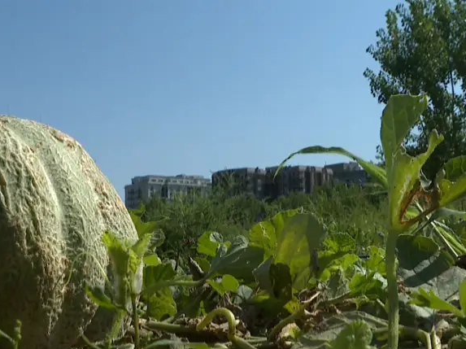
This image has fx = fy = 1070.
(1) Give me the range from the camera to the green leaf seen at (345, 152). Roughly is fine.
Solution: 0.78 m.
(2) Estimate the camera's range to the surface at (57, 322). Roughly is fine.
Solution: 0.75 m.
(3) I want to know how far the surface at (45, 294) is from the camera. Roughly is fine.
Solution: 0.74 m.
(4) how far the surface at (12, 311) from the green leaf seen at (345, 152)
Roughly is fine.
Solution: 0.27 m.
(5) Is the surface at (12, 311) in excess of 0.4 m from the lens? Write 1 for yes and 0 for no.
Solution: 1
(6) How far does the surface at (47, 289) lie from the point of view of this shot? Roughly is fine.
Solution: 0.74 m.
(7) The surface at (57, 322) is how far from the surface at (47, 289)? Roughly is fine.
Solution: 0.03 m.
